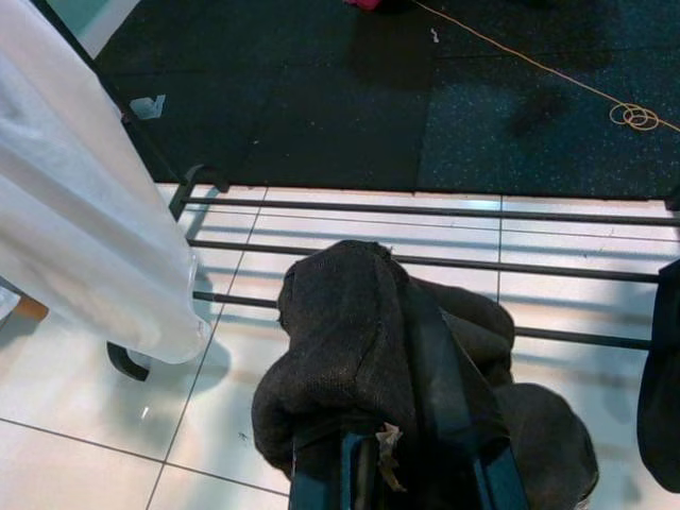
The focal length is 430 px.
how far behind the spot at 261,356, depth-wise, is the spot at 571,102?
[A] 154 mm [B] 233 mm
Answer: A
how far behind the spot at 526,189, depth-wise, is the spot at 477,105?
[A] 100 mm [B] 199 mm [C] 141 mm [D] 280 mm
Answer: C
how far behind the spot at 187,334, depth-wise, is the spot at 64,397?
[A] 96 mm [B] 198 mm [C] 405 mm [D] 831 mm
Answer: B
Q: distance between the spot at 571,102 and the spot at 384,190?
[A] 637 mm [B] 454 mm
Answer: B
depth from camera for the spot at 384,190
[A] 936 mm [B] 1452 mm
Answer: A
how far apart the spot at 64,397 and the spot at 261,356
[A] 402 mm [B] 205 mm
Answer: A
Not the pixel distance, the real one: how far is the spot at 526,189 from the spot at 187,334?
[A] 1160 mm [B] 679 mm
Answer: B
